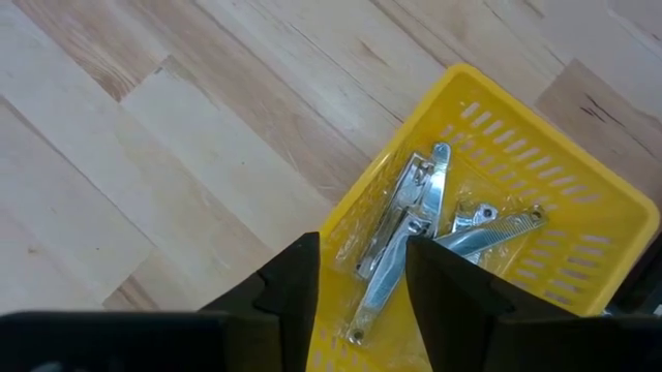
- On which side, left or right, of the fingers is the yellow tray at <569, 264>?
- Right!
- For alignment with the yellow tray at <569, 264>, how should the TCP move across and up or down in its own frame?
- Move 4.2 in to the right and 1.5 in down.
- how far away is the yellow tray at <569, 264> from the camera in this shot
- The depth is 6.5 in.
